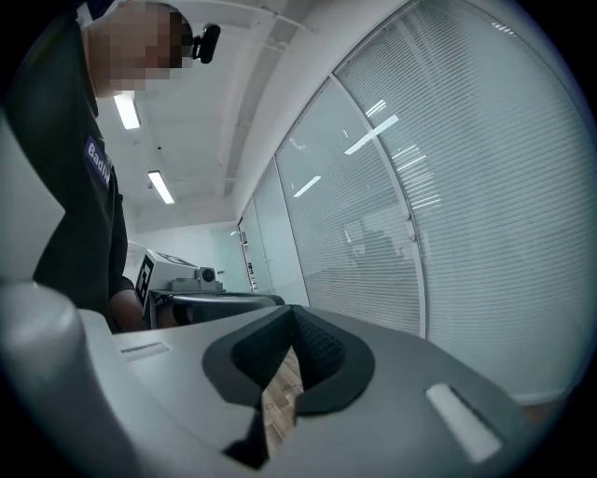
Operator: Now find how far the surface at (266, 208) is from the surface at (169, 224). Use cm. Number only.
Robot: 289.1
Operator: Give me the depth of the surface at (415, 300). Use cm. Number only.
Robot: 60.8
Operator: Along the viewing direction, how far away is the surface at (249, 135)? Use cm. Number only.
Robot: 217.4
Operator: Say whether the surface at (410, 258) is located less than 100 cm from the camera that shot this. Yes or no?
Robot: Yes.
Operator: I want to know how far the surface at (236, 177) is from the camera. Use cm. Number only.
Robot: 319.4
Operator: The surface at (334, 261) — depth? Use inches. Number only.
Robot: 43.6
